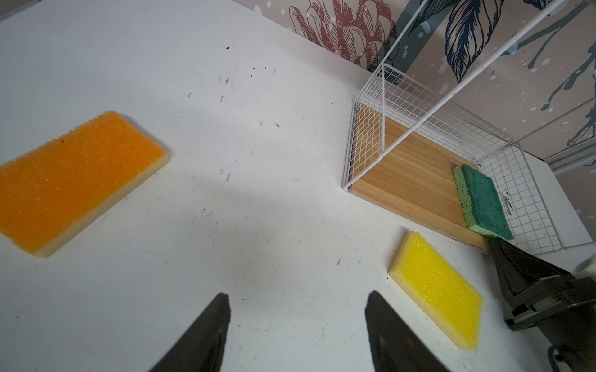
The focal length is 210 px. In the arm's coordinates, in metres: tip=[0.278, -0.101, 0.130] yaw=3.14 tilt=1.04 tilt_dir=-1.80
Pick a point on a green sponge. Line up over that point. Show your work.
Green sponge: pixel (479, 197)
Spot straight below the gripper: (247, 309)
Gap right in the picture ≈ 0.358 m
Gap up in the picture ≈ 0.151 m
Picture right, in the arm's axes = (cos(yaw), sin(yaw)) = (cos(3.14), sin(3.14)) = (-1.000, 0.002)
Picture up, in the arm's axes = (-sin(yaw), cos(yaw)) = (-0.002, -1.000)
Move = gap right · picture right + gap up · picture up = 0.358 · (-1.000, 0.002) + 0.151 · (-0.002, -1.000) = (-0.358, -0.150) m
Goal = tip + move = (0.278, -0.101) + (-0.358, -0.150) = (-0.080, -0.251) m
Distance to move = √((-0.358)² + (-0.150)²) = 0.388 m
Lined up already (within 0.02 m)? 0.388 ≥ 0.02, so no
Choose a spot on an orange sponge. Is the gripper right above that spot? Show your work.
Orange sponge: pixel (65, 182)
Spot straight below the gripper: (247, 309)
Gap right in the picture ≈ -0.161 m
Gap up in the picture ≈ 0.085 m
Picture right, in the arm's axes = (cos(yaw), sin(yaw)) = (cos(3.14), sin(3.14)) = (-1.000, 0.002)
Picture up, in the arm's axes = (-sin(yaw), cos(yaw)) = (-0.002, -1.000)
Move = gap right · picture right + gap up · picture up = -0.161 · (-1.000, 0.002) + 0.085 · (-0.002, -1.000) = (0.161, -0.085) m
Goal = tip + move = (0.278, -0.101) + (0.161, -0.085) = (0.439, -0.186) m
Distance to move = √(0.161² + (-0.085)²) = 0.182 m
Lined up (within 0.02 m)? 0.182 ≥ 0.02, so no
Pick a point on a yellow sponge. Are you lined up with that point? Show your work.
Yellow sponge: pixel (423, 273)
Spot straight below the gripper: (247, 309)
Gap right in the picture ≈ 0.208 m
Gap up in the picture ≈ 0.035 m
Picture right, in the arm's axes = (cos(yaw), sin(yaw)) = (cos(3.14), sin(3.14)) = (-1.000, 0.002)
Picture up, in the arm's axes = (-sin(yaw), cos(yaw)) = (-0.002, -1.000)
Move = gap right · picture right + gap up · picture up = 0.208 · (-1.000, 0.002) + 0.035 · (-0.002, -1.000) = (-0.208, -0.035) m
Goal = tip + move = (0.278, -0.101) + (-0.208, -0.035) = (0.070, -0.136) m
Distance to move = √((-0.208)² + (-0.035)²) = 0.211 m
Lined up (within 0.02 m)? 0.211 ≥ 0.02, so no
